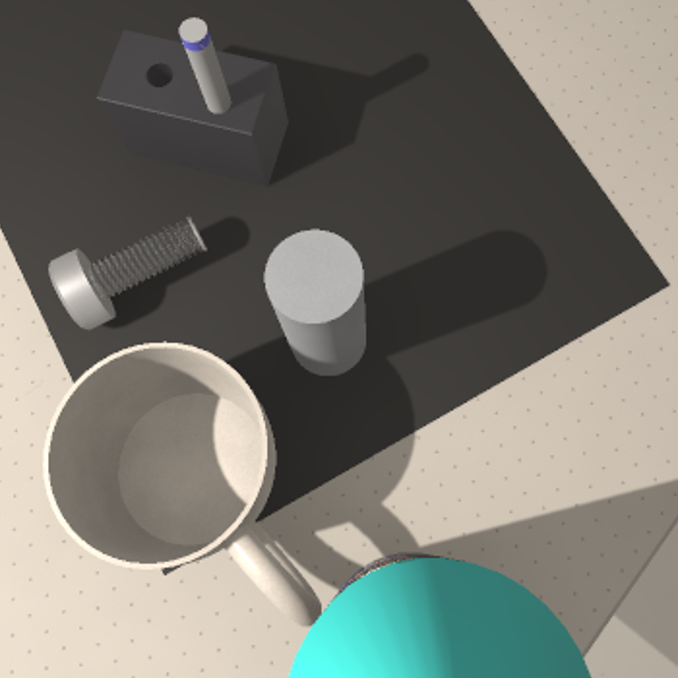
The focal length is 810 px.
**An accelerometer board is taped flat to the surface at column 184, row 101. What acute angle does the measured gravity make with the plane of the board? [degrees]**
roughly 90°

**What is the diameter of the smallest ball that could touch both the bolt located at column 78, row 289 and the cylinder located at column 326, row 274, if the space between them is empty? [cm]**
roughly 4.3 cm

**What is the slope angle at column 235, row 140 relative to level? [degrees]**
roughly 89°

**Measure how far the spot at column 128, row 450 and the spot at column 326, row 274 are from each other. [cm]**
roughly 12.0 cm

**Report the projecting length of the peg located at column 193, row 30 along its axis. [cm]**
roughly 4.5 cm

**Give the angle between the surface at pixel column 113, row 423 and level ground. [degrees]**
roughly 81°

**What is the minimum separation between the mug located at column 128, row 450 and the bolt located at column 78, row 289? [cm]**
roughly 3.2 cm

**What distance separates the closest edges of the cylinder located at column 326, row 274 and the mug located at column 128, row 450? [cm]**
roughly 2.1 cm

